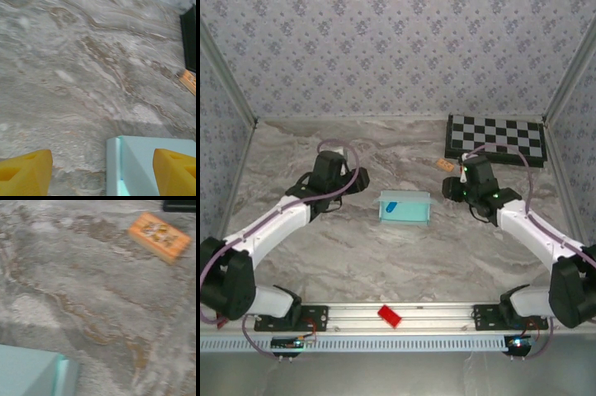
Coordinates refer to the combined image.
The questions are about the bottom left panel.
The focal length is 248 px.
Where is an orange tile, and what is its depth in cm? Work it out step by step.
Location: (159, 236)
Edges: (149, 250), (168, 223)
Span in pixels = sqrt((168 - 149)**2 + (250 - 223)**2) = 33 px
Actual span ~ 3.1 cm
Depth = focal length * actual span / span in pixels = 248 * 3.1 / 33 = 23.3 cm
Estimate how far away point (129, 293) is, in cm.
25.2
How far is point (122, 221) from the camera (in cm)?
28.0
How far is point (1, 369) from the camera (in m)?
0.19
